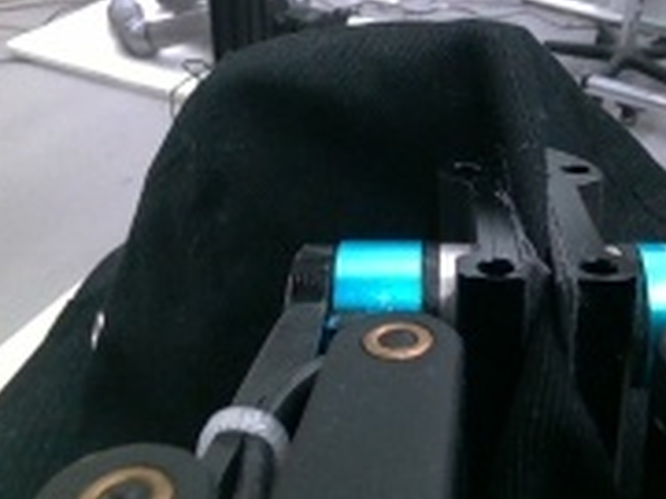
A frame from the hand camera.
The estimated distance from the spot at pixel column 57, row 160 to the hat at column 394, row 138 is 195.9 cm.
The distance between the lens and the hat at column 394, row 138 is 13.9 cm.
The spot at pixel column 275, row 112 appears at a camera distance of 14.1 cm.
